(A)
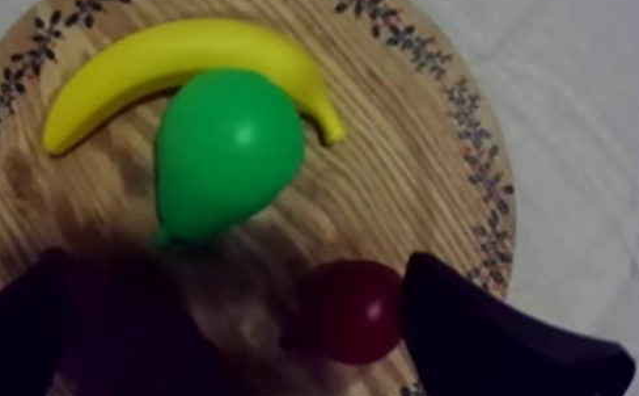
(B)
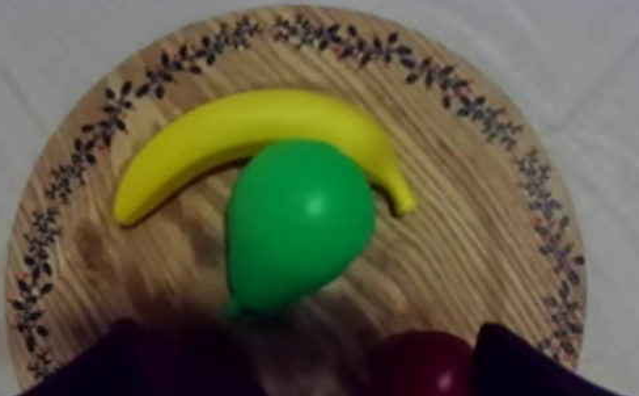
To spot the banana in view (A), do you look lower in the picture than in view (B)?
No
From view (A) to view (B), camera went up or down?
Up
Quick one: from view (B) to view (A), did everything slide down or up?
Up
